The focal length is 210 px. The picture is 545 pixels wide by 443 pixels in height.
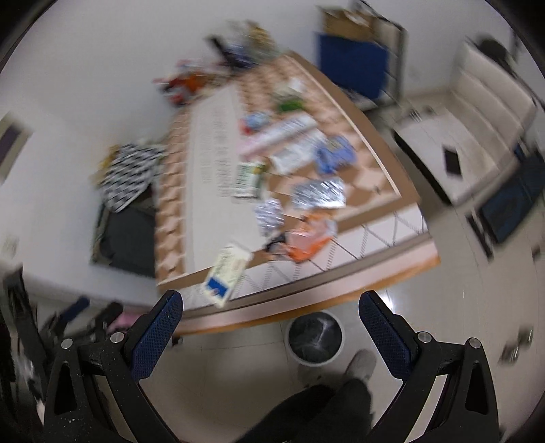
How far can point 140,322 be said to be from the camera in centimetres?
7.7

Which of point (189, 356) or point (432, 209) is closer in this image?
point (432, 209)

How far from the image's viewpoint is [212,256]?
48.2 cm

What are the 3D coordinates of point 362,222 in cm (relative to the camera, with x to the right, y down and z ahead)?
(17.7, -1.7, 37.0)

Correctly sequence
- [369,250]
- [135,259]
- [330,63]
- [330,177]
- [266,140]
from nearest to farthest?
[369,250]
[330,177]
[266,140]
[330,63]
[135,259]

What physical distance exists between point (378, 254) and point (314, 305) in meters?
0.150

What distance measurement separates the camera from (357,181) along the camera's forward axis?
39.8cm

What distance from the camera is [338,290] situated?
0.352 metres

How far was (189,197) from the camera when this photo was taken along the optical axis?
1.929ft

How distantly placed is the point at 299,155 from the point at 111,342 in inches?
19.14

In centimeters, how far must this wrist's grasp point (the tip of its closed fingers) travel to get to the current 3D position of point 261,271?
29.7

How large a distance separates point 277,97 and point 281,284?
47.9cm

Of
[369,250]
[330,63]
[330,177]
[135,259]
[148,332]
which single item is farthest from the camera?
[135,259]

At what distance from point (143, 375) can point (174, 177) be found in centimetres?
70.1

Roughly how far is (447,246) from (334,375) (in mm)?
886

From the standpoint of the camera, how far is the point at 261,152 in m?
0.515

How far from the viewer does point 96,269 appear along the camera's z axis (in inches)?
33.97

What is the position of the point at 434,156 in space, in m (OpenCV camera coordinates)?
(0.658, -0.300, 0.602)

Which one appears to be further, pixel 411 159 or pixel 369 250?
pixel 411 159

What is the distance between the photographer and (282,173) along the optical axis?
0.476 metres

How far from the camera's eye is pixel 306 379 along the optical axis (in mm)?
872

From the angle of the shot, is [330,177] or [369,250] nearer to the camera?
[369,250]

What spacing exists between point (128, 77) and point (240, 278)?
3.755 ft

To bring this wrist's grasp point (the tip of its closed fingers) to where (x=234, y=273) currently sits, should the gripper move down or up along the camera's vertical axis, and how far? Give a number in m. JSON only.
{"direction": "down", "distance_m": 0.053}

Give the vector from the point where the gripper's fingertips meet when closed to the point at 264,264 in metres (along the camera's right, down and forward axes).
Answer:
(-0.012, 0.030, 0.295)

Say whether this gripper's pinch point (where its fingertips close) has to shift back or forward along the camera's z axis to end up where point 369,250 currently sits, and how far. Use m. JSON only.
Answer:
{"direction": "forward", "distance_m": 0.222}

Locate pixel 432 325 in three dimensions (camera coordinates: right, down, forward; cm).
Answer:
(80.4, 46.3, 72.7)
